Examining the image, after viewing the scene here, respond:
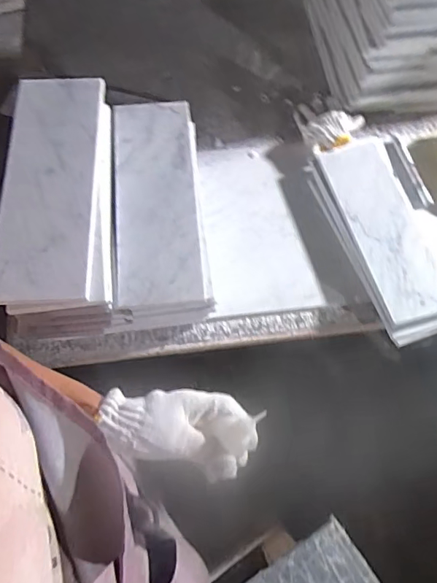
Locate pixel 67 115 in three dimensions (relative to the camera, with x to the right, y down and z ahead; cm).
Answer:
(-18.6, -21.6, 60.0)

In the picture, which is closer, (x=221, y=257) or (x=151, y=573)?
(x=151, y=573)

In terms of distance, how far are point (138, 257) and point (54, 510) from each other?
320mm

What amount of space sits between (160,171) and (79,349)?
280mm

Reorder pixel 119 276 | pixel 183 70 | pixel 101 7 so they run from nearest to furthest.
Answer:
pixel 119 276
pixel 183 70
pixel 101 7

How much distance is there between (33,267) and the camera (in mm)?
517

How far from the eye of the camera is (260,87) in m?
0.923

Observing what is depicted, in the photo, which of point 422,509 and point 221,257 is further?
point 422,509

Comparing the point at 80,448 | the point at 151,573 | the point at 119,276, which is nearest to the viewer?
the point at 80,448

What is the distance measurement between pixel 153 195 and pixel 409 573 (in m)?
1.443

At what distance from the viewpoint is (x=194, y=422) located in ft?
1.474

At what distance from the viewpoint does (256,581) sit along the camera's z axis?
2.334 feet

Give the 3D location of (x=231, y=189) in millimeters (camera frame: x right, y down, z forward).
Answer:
(22, -169, 799)

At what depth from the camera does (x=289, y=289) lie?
718 mm

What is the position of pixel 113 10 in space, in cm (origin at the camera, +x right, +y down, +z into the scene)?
(-22.0, -58.7, 102.4)

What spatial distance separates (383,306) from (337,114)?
1.121 ft

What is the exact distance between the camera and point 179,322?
70.3 cm

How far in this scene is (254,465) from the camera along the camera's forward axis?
169.4 cm

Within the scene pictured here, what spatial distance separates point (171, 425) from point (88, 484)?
101 mm

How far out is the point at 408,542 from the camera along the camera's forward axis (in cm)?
148.8

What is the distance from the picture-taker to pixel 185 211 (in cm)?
61.3

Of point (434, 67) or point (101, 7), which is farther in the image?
point (101, 7)

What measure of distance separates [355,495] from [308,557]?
1001mm
